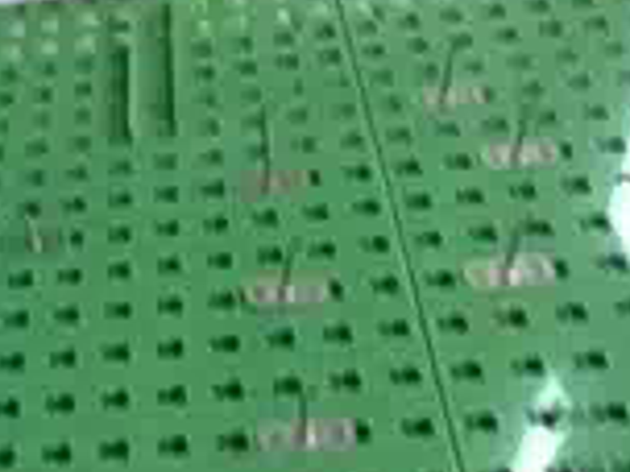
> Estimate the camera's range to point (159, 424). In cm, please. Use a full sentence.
The camera is separated from point (159, 424) by 75.6 centimeters.
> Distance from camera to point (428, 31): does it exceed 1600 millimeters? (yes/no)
No.
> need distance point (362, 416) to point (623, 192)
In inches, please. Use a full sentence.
As the crow flies, point (362, 416) to point (623, 192) is 14.0 inches.
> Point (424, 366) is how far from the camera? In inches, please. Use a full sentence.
The camera is separated from point (424, 366) by 31.4 inches.
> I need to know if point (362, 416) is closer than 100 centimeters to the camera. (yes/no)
Yes.
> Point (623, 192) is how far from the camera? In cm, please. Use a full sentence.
In this image, the depth of point (623, 192) is roughly 93.4 centimeters.
